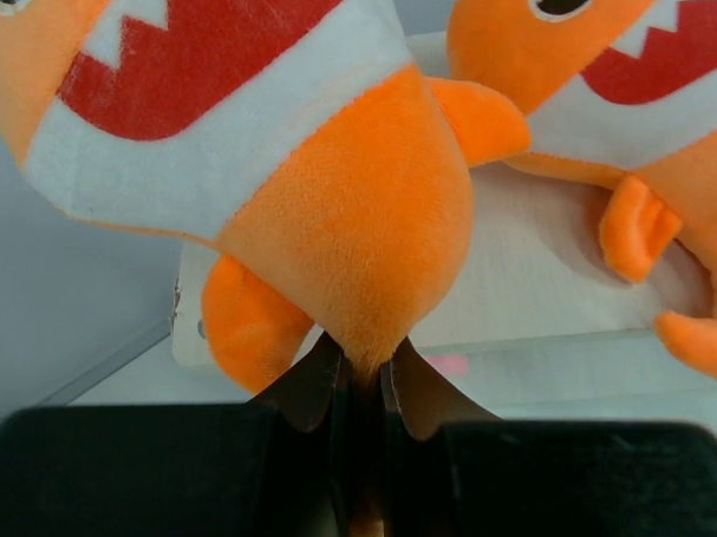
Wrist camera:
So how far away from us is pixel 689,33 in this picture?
It's 16cm away.

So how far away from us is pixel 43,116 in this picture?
It's 12cm away.

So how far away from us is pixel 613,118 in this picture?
It's 18cm away.

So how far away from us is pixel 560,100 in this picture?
It's 18cm away.

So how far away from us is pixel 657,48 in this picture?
It's 16cm away.

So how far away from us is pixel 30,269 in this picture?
It's 42cm away.

